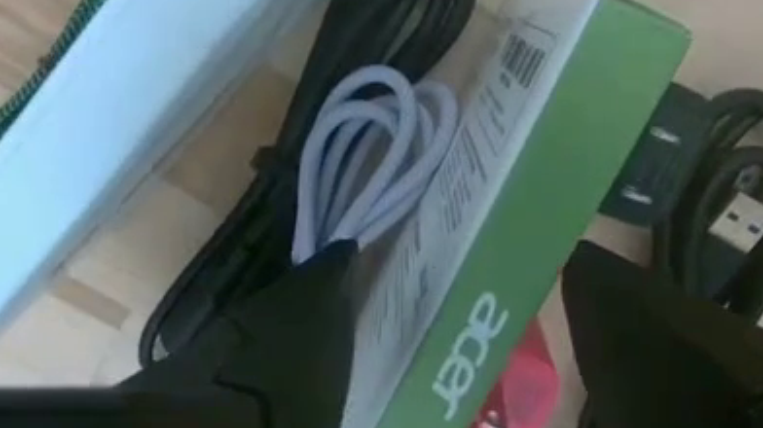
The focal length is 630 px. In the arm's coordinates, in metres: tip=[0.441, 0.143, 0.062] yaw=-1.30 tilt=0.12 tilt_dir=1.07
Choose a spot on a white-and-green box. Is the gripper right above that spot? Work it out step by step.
White-and-green box: pixel (528, 211)
Going straight down, the gripper lands at: (465, 260)
Error right in the image ≈ 0.009 m
Error up in the image ≈ 0.014 m
Image right, in the arm's axes = (cos(yaw), sin(yaw)) = (cos(-1.30), sin(-1.30)) = (0.267, -0.964)
Image up, in the arm's axes = (-sin(yaw), cos(yaw)) = (0.964, 0.267)
Move = error right × image right + error up × image up = 0.009 × (0.267, -0.964) + 0.014 × (0.964, 0.267) = (0.016, -0.005) m
Target = tip + move = (0.441, 0.143) + (0.016, -0.005) = (0.457, 0.138) m
Length of the move = √(0.016² + (-0.005)²) = 0.017 m
Lined up (within 0.02 m)? 0.017 < 0.02, so yes
